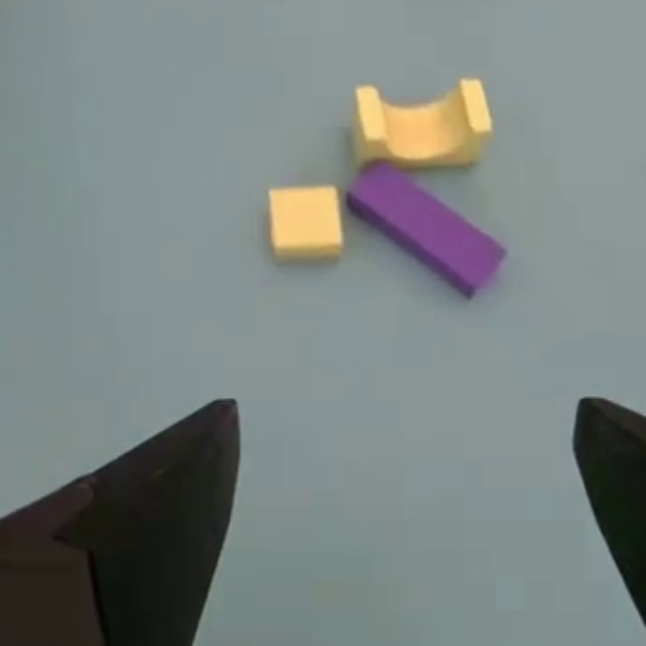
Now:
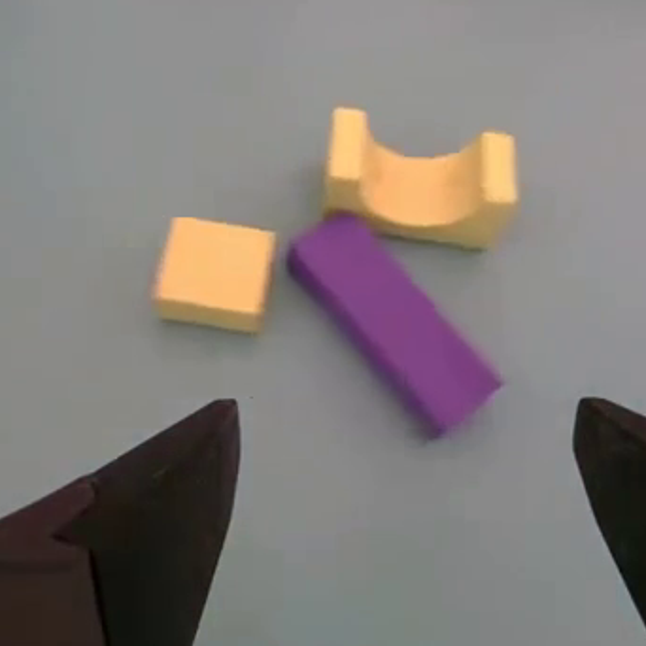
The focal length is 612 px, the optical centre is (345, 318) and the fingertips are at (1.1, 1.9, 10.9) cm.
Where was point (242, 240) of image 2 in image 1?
[317, 196]
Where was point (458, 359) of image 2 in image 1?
[474, 243]
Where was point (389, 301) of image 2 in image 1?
[422, 214]
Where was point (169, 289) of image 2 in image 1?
[280, 241]
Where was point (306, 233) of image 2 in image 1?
[355, 180]
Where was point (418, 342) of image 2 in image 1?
[447, 238]
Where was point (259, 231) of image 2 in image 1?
[325, 188]
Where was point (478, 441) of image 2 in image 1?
[497, 294]
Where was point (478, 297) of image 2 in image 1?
[478, 197]
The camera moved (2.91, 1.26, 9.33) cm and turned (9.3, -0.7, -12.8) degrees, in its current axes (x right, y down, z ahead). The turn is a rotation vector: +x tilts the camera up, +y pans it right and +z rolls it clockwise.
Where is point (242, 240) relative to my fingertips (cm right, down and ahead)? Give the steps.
In image 1: (317, 196)
Lens distortion: small
Without the rotation = (317, 196) rotated by (-9.3, 0.7, 12.8) degrees = (341, 294)
Parallax in x = 341 - 242 = 99 px
Pixels from centre = 341 - 345 = -4 px
Depth = (focal length * move right - pixels from centre * move ahead) / parallax = (612 * 2.91 - (-4) * 9.33) / 99 = (1780.92 - (-37.32)) / 99 = 1818.24 / 99 = 18.4 cm
Right of the camera = (x - centre x) * depth / focal length = (242 - 345) * 18.4 / 612 = -3.1 cm
Down from the camera = (y - centre y) * depth / focal length = (240 - 318) * 18.4 / 612 = -2.3 cm
Offset = (right, down, depth) - fingertips = (-3.1, -2.3, 18.4) - (1.1, 1.9, 10.9) = (-4.2, -4.2, 7.5) cm
Between the fingers? no
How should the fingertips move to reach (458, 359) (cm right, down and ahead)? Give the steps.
In image 1: (474, 243)
Lens distortion: small
Without the rotation = (474, 243) rotated by (-9.3, 0.7, 12.8) degrees = (484, 373)
Parallax in x = 484 - 458 = 26 px
Pixels from centre = 484 - 345 = 139 px
Depth = (focal length * move right - pixels from centre * move ahead) / parallax = (612 * 2.91 - 139 * 9.33) / 26 = (1780.92 - 1296.87) / 26 = 484.05 / 26 = 18.6 cm
Right of the camera = (x - centre x) * depth / focal length = (458 - 345) * 18.6 / 612 = 3.4 cm
Down from the camera = (y - centre y) * depth / focal length = (359 - 318) * 18.6 / 612 = 1.2 cm
Offset = (right, down, depth) - fingertips = (3.4, 1.2, 18.6) - (1.1, 1.9, 10.9) = (2.3, -0.7, 7.7) cm
Between the fingers? no
